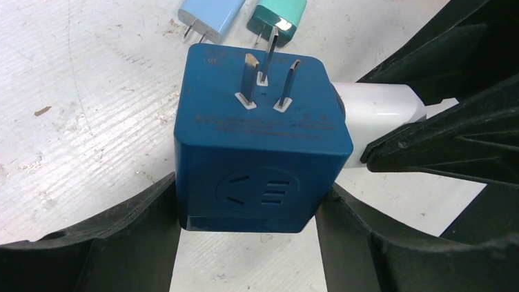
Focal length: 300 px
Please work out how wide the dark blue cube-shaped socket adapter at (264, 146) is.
About 5.7 cm.
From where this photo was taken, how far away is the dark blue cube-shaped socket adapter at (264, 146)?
About 9.3 cm.
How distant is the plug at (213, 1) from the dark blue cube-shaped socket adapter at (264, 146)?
About 19.5 cm.
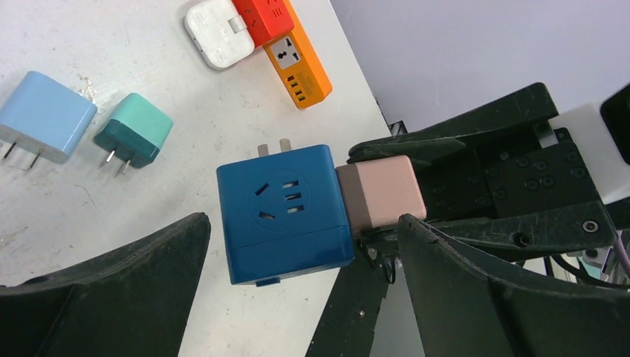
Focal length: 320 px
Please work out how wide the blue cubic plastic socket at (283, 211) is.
About 5.8 cm.
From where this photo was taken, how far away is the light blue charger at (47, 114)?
About 20.1 cm.
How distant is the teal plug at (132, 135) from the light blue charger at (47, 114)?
About 5.2 cm.
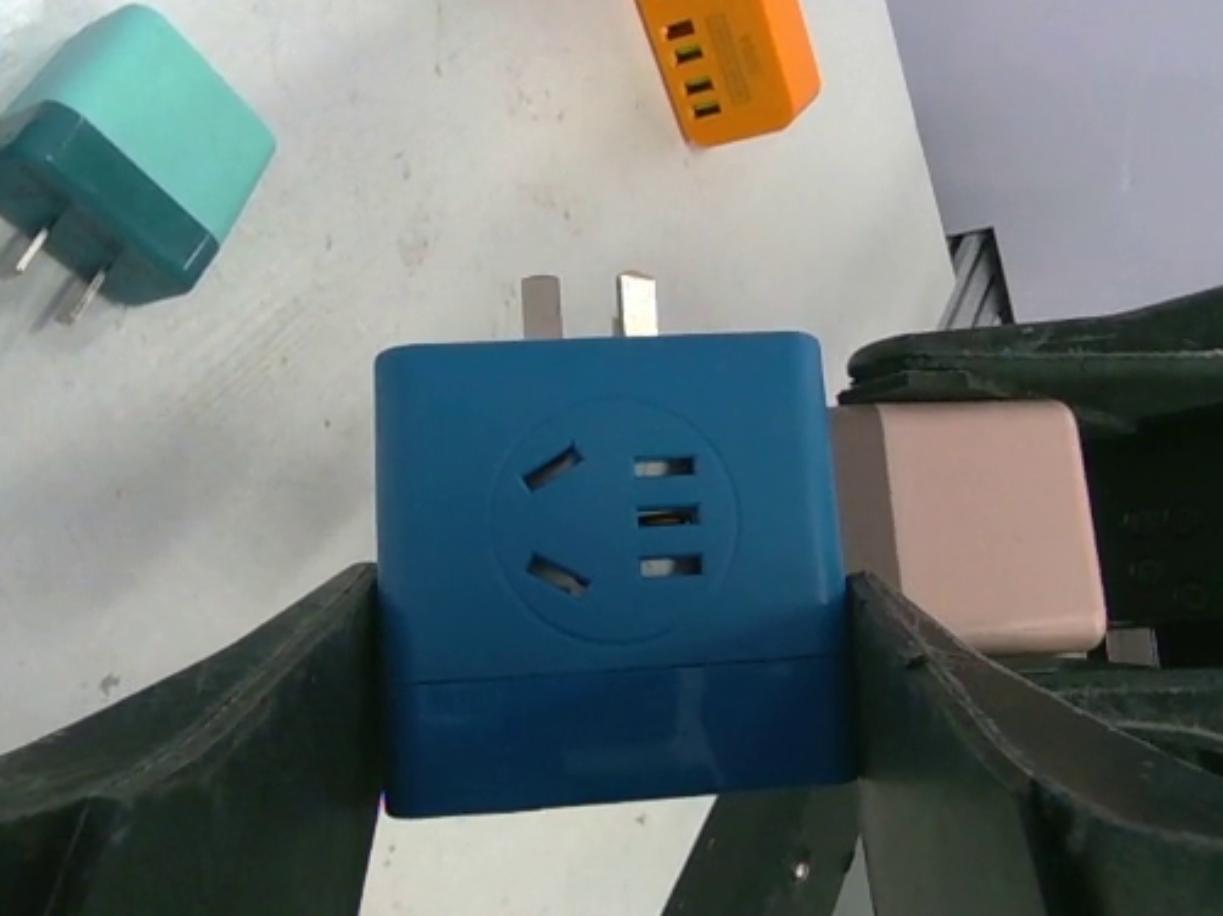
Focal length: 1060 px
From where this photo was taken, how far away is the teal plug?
About 19.8 cm.
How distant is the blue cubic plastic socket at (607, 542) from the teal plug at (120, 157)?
About 13.5 cm.
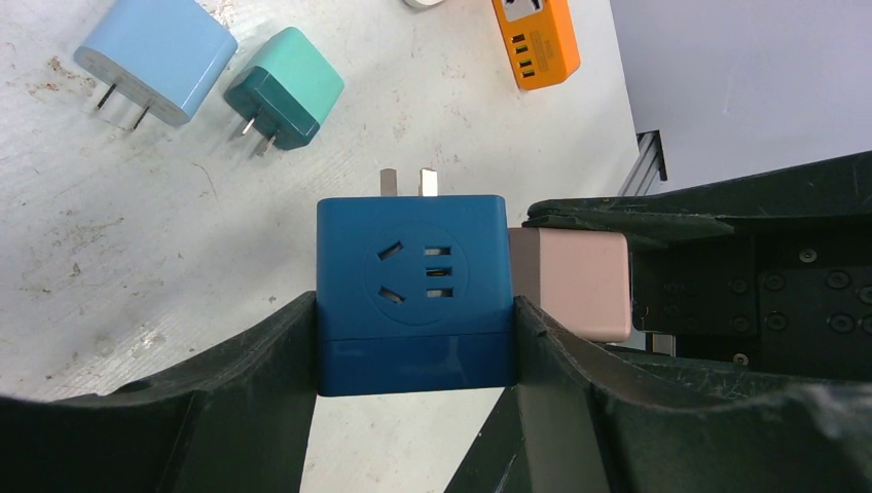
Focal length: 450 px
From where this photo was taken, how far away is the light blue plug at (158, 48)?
About 17.0 cm.
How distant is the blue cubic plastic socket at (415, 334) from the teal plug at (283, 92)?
About 14.4 cm.
